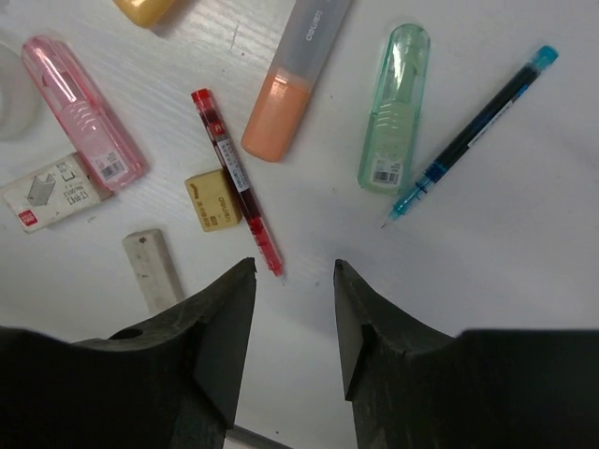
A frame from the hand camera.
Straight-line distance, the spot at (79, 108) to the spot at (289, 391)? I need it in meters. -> 0.223 m.
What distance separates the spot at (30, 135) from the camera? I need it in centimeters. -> 20.8 cm.
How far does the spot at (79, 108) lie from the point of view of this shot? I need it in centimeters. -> 19.3 cm.
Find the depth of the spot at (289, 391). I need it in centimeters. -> 26.3 cm.
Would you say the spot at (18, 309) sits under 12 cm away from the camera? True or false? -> False.
